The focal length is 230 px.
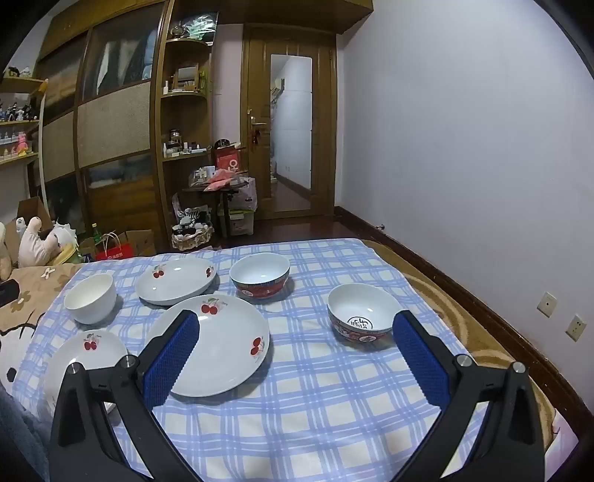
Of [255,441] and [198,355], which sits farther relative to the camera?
[198,355]

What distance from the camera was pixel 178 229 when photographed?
53.44 inches

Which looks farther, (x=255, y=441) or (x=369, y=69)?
(x=369, y=69)

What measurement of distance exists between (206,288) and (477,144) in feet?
4.095

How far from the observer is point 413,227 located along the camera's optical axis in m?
1.348

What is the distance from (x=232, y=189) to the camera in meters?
1.388

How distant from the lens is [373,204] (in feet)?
5.806

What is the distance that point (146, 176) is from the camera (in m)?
1.265

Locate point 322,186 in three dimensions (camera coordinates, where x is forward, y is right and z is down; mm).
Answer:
(2231, 264, -598)

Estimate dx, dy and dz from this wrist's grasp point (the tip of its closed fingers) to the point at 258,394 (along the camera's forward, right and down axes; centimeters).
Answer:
(10.2, -4.7, 14.3)

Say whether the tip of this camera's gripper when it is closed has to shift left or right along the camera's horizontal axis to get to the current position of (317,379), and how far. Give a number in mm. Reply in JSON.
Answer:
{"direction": "right", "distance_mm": 25}

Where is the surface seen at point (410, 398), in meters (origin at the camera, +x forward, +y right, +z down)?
(0.207, 0.138, 0.184)

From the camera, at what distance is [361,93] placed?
1590 millimetres

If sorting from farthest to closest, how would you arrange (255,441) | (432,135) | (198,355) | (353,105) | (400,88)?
(353,105)
(400,88)
(432,135)
(198,355)
(255,441)

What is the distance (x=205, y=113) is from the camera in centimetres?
136.9

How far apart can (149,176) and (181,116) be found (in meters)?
0.503

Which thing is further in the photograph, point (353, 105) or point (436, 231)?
point (353, 105)

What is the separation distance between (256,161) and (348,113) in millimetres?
981

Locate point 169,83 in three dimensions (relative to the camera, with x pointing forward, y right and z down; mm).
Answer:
(1081, -862, -1104)

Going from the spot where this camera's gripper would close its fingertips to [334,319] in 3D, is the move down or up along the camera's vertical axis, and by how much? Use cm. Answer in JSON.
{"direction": "down", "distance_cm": 6.1}

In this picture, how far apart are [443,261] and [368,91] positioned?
56.35 inches

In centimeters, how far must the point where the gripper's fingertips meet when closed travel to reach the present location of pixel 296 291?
30.1

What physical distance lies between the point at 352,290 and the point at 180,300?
0.301 meters

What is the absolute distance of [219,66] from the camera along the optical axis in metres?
1.486

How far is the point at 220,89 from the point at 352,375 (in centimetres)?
216.0

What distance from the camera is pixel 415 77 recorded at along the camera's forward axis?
100.1 cm

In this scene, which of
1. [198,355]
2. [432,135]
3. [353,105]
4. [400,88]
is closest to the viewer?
[198,355]
